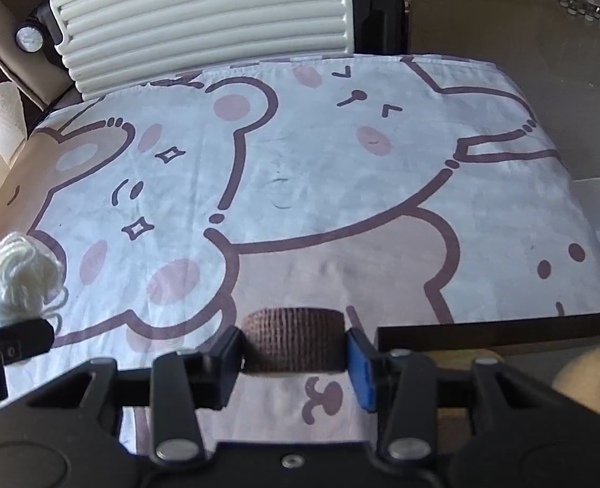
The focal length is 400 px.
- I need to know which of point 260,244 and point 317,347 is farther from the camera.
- Point 260,244.
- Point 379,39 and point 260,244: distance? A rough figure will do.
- Approximately 34 cm.
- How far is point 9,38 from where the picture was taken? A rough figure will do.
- Approximately 40 cm.
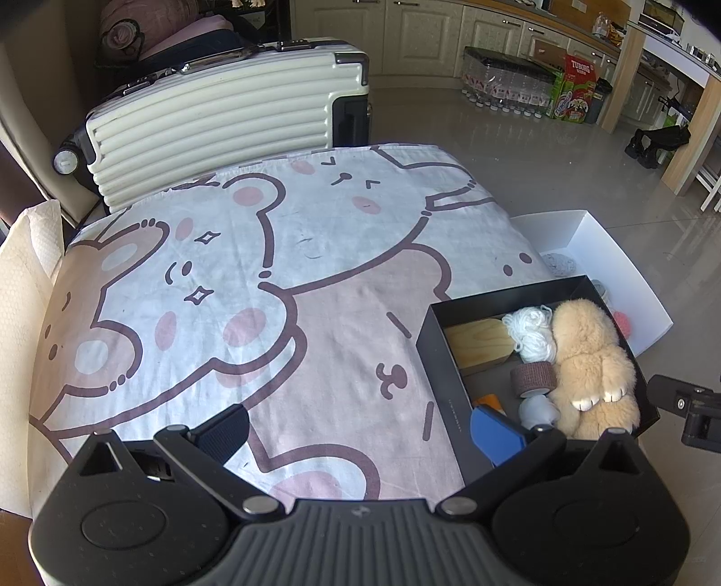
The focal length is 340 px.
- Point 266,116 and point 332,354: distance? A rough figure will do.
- Approximately 40 cm.
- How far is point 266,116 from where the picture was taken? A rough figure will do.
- Approximately 44 cm.
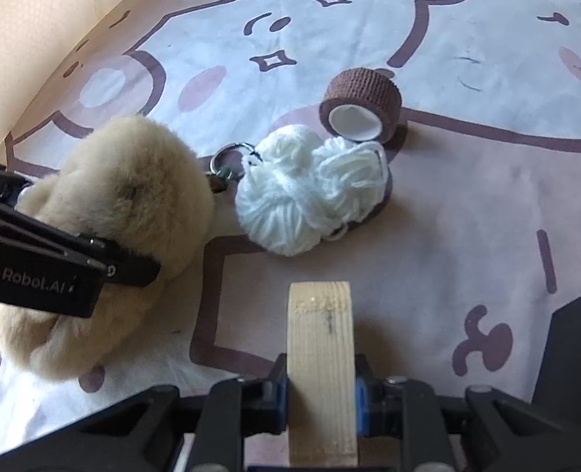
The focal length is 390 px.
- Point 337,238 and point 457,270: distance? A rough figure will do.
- Approximately 6 cm.
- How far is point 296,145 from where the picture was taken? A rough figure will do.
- Approximately 17 cm.
